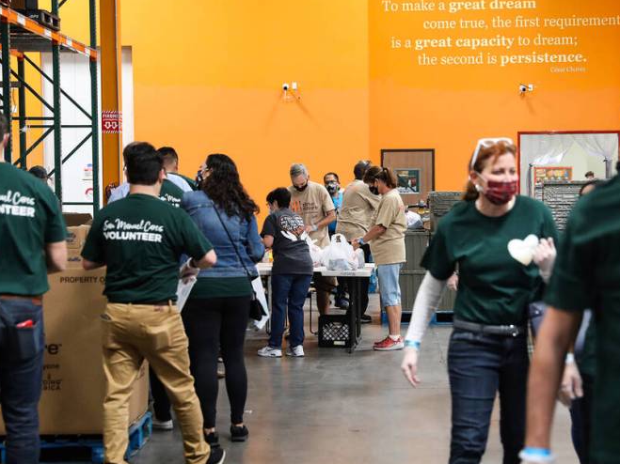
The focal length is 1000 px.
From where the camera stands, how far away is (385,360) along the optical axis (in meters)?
9.05

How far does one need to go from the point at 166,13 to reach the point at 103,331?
508 inches

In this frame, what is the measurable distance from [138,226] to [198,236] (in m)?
0.32

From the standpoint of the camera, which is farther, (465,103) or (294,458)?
(465,103)

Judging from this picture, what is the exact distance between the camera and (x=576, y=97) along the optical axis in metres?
17.7

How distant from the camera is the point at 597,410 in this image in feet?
6.92

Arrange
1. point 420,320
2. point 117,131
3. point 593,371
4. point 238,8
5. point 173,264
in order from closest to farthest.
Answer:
1. point 593,371
2. point 420,320
3. point 173,264
4. point 117,131
5. point 238,8

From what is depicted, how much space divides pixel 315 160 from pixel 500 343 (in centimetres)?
1353

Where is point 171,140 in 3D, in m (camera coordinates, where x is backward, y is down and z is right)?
(-17.24, -1.56, -2.36)

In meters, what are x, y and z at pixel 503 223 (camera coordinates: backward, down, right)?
(-3.81, -0.03, 0.74)

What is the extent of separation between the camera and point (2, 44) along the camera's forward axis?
9.52 meters

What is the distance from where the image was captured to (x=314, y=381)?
26.4 feet

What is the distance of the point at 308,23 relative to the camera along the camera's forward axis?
56.1 feet

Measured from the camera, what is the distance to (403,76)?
17.9 metres

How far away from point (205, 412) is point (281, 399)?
5.84ft

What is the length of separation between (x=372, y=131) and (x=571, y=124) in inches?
140

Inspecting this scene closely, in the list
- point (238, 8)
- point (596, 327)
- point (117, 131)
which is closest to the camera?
point (596, 327)

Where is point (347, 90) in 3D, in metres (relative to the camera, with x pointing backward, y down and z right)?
(-17.17, -2.42, 0.65)

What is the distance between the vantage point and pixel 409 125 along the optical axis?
1787 cm

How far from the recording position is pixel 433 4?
58.3 ft

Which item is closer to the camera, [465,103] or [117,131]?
[117,131]

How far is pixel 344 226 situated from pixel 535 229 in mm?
7140
